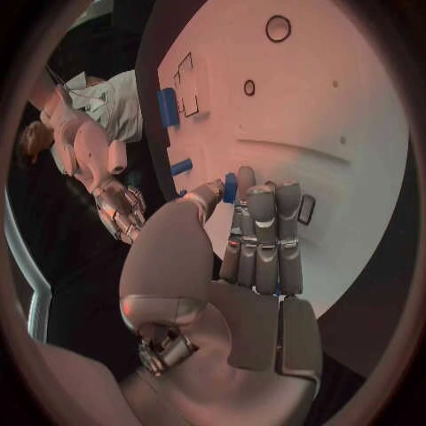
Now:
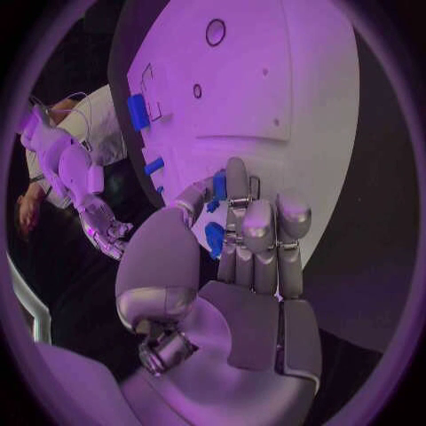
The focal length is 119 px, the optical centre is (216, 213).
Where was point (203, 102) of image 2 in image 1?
[256, 101]
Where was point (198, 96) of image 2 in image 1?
[249, 93]
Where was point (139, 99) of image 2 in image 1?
[171, 94]
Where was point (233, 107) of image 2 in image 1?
[295, 113]
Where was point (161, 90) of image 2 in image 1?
[201, 83]
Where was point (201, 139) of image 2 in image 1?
[245, 144]
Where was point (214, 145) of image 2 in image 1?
[261, 153]
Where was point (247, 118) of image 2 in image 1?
[310, 128]
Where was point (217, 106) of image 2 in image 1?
[274, 108]
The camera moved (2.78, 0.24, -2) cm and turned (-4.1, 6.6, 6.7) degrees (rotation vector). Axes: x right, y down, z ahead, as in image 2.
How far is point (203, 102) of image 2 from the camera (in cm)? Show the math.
Same point in image 1: (256, 101)
Lens distortion: too large to triangulate
Depth by eye ≈ 9.9 cm
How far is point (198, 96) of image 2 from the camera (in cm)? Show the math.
Same point in image 1: (249, 93)
Lens distortion: too large to triangulate
Depth by eye ≈ 9.9 cm
